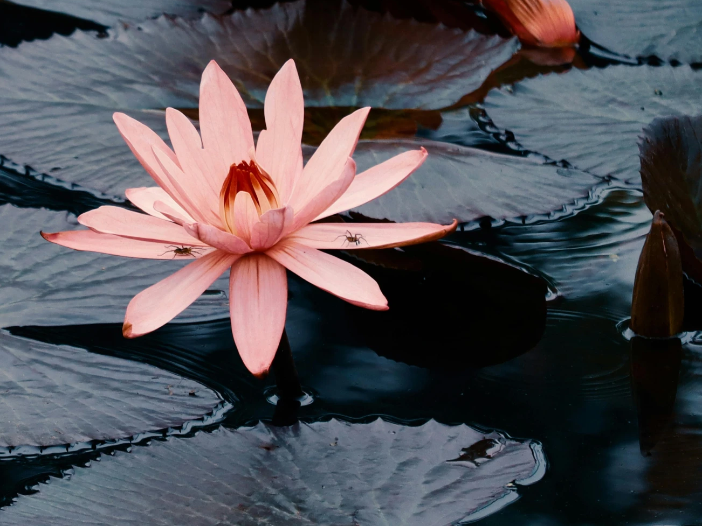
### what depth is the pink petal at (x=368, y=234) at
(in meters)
Depth: 0.683 m.

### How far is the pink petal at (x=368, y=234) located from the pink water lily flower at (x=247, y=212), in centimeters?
4.9 cm

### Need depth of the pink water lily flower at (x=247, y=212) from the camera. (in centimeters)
Roughly 67.1 cm.

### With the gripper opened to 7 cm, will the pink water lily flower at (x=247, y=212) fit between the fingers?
No.

